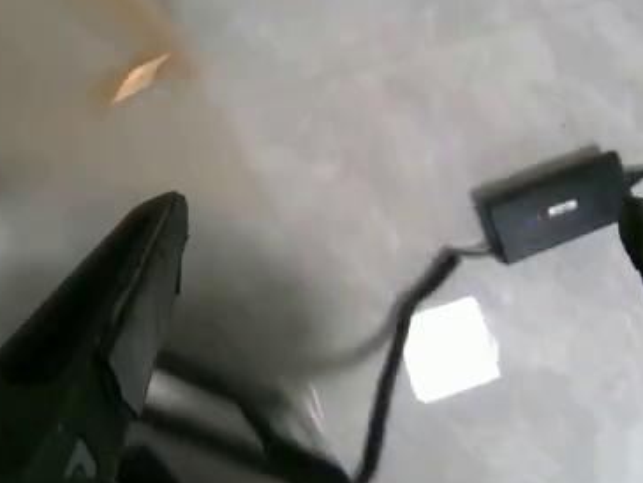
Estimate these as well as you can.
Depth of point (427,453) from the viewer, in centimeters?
83.1 centimeters

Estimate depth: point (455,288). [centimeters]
80.9 centimeters

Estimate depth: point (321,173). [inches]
31.9 inches

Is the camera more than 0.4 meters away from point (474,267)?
yep

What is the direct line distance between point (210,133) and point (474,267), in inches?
16.4 inches

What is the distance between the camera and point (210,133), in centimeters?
81.7 centimeters

